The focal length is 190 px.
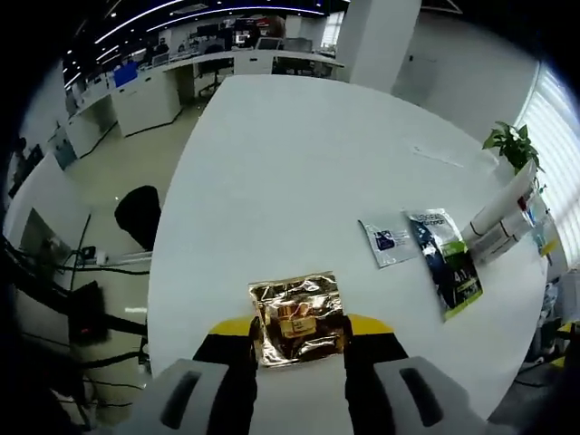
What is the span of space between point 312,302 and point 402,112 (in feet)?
2.494

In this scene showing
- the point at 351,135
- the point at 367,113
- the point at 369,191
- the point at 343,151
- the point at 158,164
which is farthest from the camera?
the point at 158,164

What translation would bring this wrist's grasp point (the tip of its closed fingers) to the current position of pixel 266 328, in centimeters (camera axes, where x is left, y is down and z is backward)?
(1.8, 1.4, 1.2)

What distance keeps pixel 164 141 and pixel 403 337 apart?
219.6 cm

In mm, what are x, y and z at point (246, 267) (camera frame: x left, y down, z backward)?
(47, 34, -166)

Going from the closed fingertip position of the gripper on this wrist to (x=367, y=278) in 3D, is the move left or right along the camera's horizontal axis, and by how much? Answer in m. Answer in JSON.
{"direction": "right", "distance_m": 0.070}

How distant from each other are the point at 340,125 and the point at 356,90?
1.502ft

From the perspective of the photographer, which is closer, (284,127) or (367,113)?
(284,127)

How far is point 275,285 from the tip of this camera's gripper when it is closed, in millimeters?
19

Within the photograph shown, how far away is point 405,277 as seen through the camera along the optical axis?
0.592 feet

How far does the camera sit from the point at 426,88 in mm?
1739

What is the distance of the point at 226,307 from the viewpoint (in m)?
0.143

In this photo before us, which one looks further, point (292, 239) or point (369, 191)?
point (369, 191)

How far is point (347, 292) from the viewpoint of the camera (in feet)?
0.543

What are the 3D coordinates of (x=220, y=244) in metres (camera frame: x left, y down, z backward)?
(0.075, 0.014, -0.174)

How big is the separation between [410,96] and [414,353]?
3339mm

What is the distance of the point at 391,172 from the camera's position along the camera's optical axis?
0.280 m

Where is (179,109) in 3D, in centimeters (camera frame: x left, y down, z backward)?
(152.3, -154.7, -174.3)

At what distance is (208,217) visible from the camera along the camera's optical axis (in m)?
0.189

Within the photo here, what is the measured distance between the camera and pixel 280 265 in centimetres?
17.1

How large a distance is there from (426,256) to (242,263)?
0.209 metres

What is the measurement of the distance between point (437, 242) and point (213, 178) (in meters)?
0.306

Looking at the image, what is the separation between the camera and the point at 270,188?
0.724 ft

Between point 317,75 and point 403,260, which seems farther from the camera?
point 317,75

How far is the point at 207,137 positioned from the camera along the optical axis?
0.272m

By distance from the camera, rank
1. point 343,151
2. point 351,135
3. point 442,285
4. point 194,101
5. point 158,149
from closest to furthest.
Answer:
point 442,285 → point 343,151 → point 351,135 → point 158,149 → point 194,101

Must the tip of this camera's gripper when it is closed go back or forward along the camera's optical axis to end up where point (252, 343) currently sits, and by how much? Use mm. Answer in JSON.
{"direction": "back", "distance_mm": 48}
